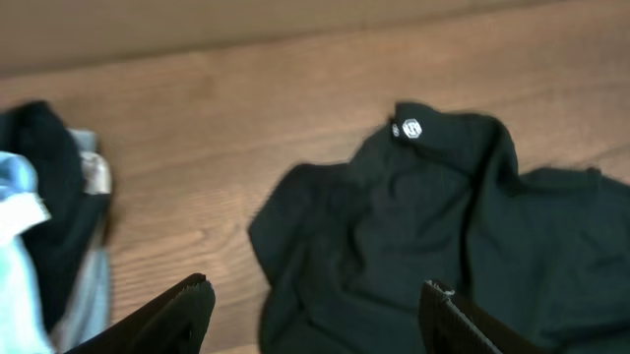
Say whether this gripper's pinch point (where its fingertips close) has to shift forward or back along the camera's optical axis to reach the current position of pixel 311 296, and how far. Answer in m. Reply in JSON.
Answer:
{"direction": "forward", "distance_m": 0.231}

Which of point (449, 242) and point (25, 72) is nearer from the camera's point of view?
point (449, 242)

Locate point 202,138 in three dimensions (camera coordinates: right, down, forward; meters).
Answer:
(-0.140, -0.049, 0.392)

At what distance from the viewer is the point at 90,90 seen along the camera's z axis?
41.1 centimetres

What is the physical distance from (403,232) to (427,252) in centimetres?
3.3

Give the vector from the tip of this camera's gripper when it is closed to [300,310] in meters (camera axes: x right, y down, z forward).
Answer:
(-0.015, 0.100, 0.228)

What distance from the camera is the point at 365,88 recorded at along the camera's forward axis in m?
0.429

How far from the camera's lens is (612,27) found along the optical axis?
19.33 inches

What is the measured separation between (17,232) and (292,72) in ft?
1.087

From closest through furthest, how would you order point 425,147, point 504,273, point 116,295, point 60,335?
point 60,335 → point 116,295 → point 504,273 → point 425,147

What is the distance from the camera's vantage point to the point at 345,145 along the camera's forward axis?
0.395m

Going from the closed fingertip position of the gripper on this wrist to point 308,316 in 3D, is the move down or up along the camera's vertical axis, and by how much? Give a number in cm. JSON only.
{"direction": "down", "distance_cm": 10.5}

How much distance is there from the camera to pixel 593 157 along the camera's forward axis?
40.3cm

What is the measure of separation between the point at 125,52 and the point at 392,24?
375 millimetres

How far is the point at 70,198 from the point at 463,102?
1.485ft

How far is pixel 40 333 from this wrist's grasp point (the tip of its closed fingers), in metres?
0.229

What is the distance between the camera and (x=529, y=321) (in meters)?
0.324

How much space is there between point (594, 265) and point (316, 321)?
312 millimetres

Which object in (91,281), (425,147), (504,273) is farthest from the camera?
(425,147)

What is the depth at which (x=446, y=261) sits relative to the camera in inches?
13.62

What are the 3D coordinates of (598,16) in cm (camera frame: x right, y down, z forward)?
(44.3, -25.4, 49.8)

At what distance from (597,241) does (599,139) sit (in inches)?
5.64

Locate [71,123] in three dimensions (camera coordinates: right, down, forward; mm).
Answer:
(-304, -68, 393)

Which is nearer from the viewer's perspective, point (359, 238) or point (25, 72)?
point (359, 238)

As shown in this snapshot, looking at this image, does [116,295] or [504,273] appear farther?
[504,273]

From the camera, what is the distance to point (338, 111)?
41.3 cm

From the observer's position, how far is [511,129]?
41.4 centimetres
